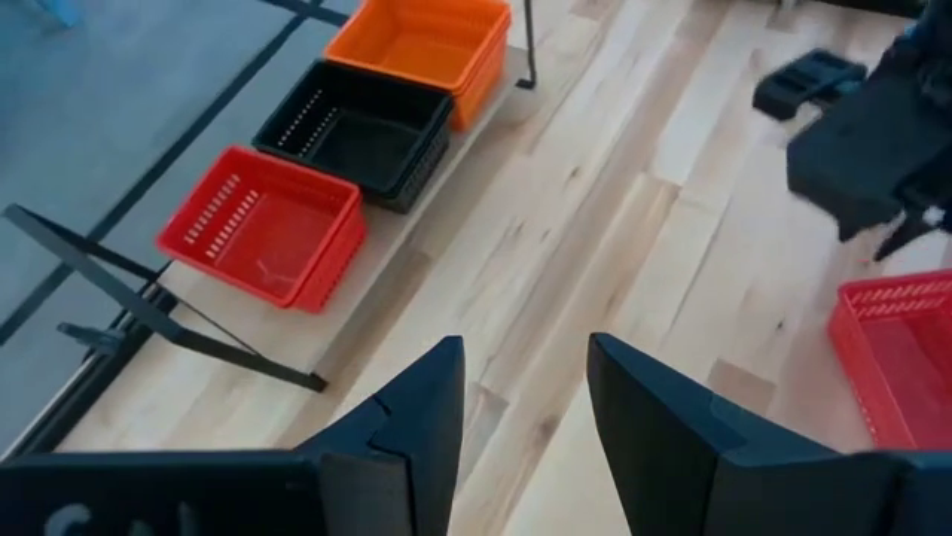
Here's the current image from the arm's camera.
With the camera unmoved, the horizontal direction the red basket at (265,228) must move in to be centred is right.
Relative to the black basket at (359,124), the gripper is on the right.
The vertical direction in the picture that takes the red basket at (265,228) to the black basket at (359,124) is up.
